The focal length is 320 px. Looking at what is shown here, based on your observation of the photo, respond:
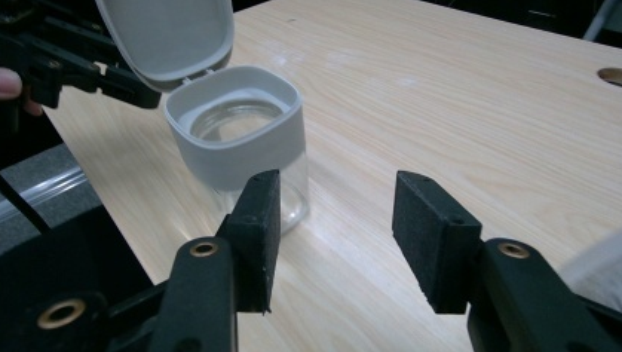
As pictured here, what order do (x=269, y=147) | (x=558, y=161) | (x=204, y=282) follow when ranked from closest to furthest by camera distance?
(x=204, y=282), (x=269, y=147), (x=558, y=161)

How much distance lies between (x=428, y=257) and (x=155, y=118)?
35.8 cm

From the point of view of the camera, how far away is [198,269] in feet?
0.21

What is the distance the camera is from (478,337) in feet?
0.23

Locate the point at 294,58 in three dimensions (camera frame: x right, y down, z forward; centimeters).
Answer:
(-2.2, -16.2, 44.3)

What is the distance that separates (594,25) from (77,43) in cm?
169.8

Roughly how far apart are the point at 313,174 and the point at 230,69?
0.12m

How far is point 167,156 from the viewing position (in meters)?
0.32

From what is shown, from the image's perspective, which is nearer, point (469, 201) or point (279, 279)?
point (279, 279)

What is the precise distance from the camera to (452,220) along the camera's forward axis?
74mm

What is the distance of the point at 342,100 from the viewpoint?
36.8cm

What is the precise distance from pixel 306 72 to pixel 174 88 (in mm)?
236

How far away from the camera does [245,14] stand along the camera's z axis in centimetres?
56.6

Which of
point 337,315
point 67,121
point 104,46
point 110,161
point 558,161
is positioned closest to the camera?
point 337,315

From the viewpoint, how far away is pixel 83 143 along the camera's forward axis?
1.101 feet

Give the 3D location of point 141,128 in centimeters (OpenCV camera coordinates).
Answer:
(-18.5, -5.2, 34.9)

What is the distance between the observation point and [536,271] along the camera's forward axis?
63 mm

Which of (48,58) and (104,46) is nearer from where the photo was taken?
(48,58)

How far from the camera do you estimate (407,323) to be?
0.20 meters

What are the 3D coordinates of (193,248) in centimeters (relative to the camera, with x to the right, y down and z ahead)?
(-2.6, 1.6, 7.0)

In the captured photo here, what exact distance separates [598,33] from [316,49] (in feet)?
4.68

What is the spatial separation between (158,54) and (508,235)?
27.3 centimetres

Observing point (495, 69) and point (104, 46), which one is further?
point (495, 69)
